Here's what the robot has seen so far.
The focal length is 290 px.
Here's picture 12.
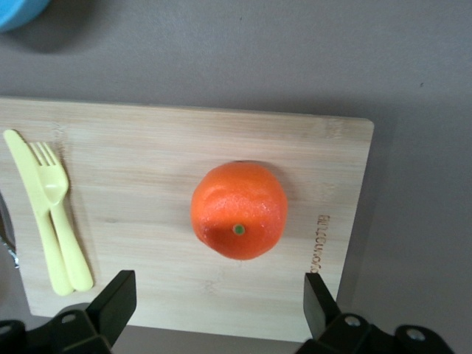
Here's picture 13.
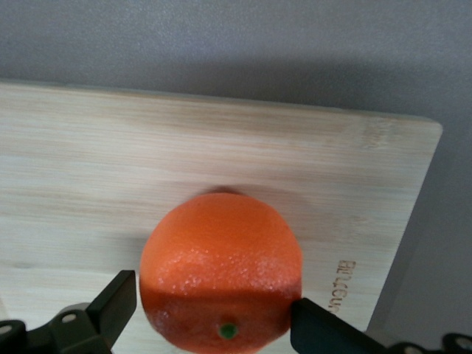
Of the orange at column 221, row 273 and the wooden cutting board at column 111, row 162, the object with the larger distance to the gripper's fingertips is the wooden cutting board.
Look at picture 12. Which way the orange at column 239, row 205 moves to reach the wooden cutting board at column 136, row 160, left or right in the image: left.
